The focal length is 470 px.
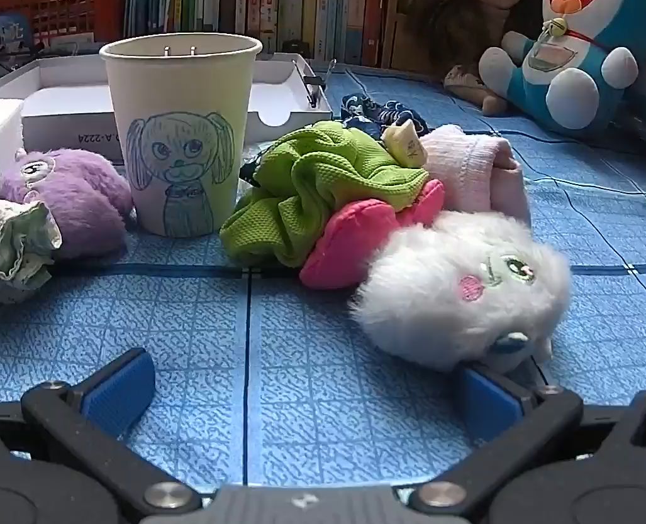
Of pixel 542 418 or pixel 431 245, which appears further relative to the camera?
pixel 431 245

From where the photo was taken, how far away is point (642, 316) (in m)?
0.202

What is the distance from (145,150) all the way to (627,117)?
53.3 centimetres

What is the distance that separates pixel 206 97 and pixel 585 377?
0.646 feet

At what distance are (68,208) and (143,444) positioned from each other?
4.32 inches

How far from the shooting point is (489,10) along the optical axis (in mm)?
507

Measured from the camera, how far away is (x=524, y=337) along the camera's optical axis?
0.145 m

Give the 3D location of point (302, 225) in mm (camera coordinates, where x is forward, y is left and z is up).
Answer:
(190, 8, 15)

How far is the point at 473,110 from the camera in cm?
49.9

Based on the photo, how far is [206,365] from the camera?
0.158 m

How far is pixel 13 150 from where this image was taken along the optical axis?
0.728ft

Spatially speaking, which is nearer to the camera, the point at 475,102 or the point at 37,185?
the point at 37,185

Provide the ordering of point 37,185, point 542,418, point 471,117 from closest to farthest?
point 542,418
point 37,185
point 471,117

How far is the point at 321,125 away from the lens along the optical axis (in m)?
0.216

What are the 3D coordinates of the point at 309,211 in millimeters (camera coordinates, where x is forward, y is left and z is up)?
(191, 5, 21)

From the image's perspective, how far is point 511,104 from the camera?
50.5 cm

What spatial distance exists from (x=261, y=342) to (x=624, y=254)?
0.758 ft

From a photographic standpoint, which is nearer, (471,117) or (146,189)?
(146,189)

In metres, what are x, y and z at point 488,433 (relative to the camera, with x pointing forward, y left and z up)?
(0.113, -0.044, -0.045)

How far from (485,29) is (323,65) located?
224 millimetres

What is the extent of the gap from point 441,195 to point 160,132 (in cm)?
12.5

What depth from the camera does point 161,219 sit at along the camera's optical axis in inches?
8.67

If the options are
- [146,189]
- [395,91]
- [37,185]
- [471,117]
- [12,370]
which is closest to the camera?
[12,370]
